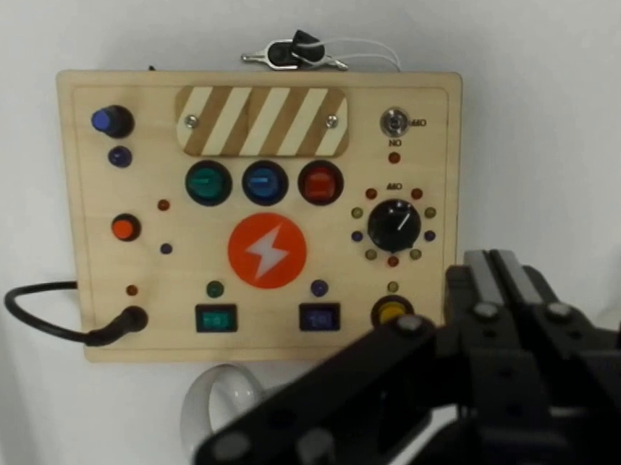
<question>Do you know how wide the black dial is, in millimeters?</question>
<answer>Around 26 millimetres.</answer>
